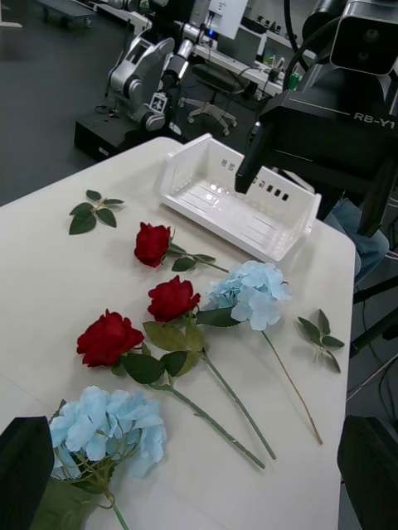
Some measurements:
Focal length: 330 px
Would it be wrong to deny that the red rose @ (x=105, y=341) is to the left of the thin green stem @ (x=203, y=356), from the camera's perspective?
yes
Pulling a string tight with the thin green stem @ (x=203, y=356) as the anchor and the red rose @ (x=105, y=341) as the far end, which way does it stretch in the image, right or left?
left
